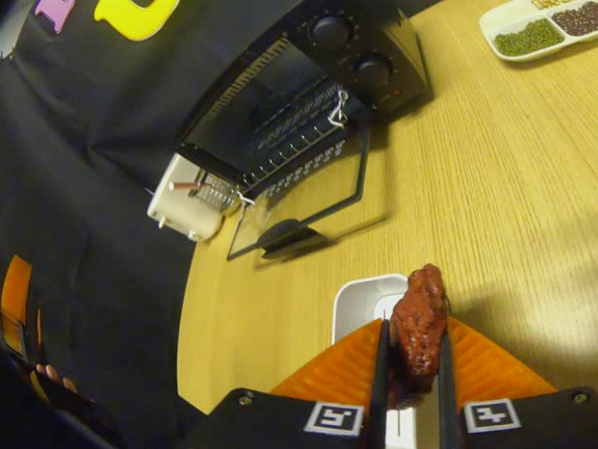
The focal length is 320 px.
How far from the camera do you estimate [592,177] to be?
0.12 m

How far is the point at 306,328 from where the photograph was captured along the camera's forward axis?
308 mm

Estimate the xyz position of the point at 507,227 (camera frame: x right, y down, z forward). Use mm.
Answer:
(137, 5, 172)

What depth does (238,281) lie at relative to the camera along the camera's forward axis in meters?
0.49

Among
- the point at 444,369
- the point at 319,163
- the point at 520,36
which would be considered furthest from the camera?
the point at 319,163

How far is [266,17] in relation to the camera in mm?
538

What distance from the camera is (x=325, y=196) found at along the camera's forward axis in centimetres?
31.3

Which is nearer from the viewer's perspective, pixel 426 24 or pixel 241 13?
pixel 426 24

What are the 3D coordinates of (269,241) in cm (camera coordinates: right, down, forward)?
(-3.4, 2.1, 34.6)

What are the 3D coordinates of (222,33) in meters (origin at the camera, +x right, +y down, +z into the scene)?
(-0.226, -0.479, 0.587)

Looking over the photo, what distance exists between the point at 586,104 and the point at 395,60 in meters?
0.19

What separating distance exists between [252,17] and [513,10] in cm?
53.7

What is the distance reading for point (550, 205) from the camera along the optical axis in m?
0.15

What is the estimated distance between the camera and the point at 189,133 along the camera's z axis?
40.1 centimetres

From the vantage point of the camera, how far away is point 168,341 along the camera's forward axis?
3.621 ft

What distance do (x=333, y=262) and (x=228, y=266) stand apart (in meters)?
0.29

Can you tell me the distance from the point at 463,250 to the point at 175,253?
1.21 metres

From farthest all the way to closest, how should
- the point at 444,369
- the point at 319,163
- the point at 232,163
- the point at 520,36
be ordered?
the point at 232,163 → the point at 319,163 → the point at 520,36 → the point at 444,369

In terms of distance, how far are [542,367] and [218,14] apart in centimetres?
82.6

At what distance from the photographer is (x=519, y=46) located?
195 mm

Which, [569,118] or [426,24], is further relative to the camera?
[426,24]

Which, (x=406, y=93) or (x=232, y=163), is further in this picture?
(x=232, y=163)

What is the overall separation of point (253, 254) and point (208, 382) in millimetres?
281
